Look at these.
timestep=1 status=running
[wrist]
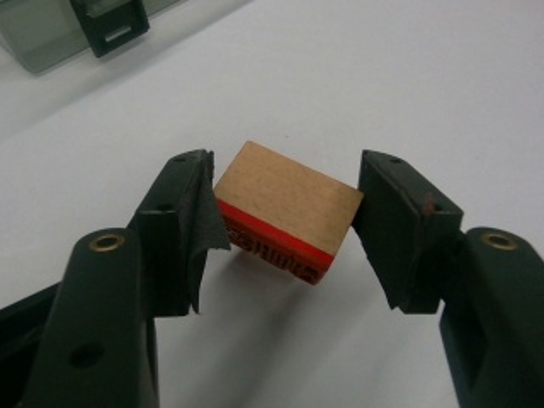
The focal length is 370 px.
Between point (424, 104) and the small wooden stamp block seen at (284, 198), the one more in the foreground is the small wooden stamp block seen at (284, 198).
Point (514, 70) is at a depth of 185 mm.
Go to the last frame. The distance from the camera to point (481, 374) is 62 mm.
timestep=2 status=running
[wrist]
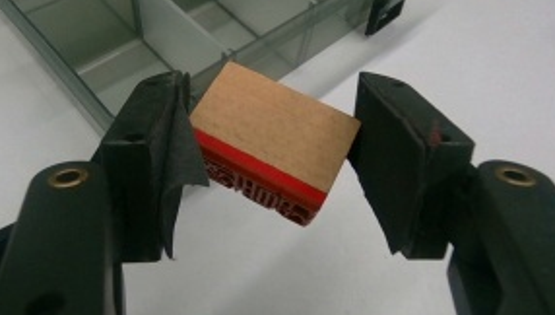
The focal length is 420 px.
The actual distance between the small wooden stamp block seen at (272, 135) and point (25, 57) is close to 154 mm.
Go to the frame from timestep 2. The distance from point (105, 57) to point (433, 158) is 168 mm.
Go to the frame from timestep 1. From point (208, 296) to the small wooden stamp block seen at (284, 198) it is 42 mm.
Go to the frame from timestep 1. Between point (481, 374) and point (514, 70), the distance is 177 mm.
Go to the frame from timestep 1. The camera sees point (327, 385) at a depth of 108 mm.
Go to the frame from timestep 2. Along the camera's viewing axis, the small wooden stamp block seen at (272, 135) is 100 mm out.
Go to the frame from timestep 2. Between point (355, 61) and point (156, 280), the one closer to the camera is point (156, 280).
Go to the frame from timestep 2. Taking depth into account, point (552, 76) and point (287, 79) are 151 mm apart.
